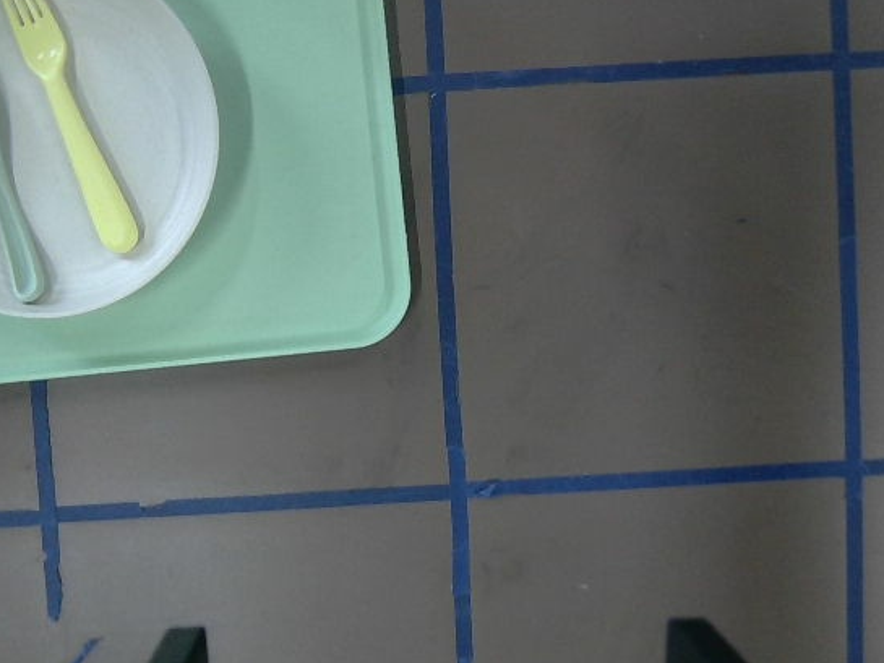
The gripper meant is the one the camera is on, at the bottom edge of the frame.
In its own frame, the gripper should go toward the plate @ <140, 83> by 150 mm to the left and 193 mm up.
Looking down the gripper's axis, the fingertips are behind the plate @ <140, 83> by 290 mm.
